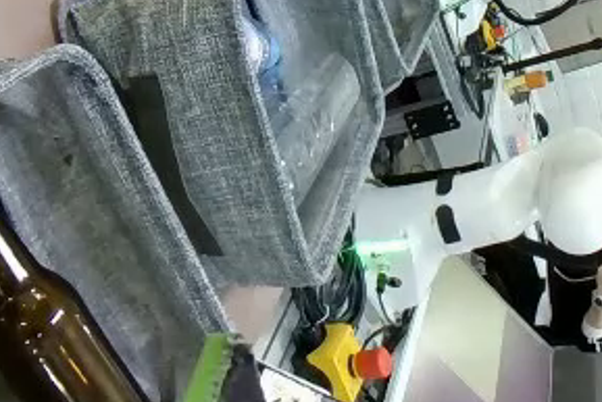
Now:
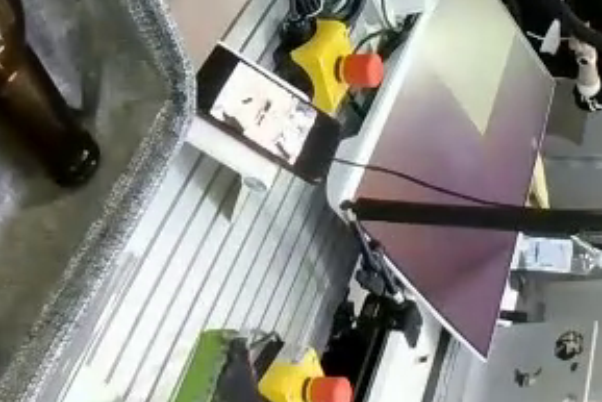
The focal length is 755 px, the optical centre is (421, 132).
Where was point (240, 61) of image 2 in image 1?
[265, 367]
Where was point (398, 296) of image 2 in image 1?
out of view
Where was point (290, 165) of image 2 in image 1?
out of view
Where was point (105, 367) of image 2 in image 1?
out of view
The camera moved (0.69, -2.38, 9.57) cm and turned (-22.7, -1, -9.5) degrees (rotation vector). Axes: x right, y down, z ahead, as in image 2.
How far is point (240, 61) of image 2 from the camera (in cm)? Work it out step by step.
Match in image 1: (265, 367)
Lens distortion: too large to triangulate
Estimated depth ≈ 67.9 cm
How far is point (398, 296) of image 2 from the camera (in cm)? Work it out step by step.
Match in image 1: out of view, so can't triangulate
Estimated depth ≈ 95.1 cm
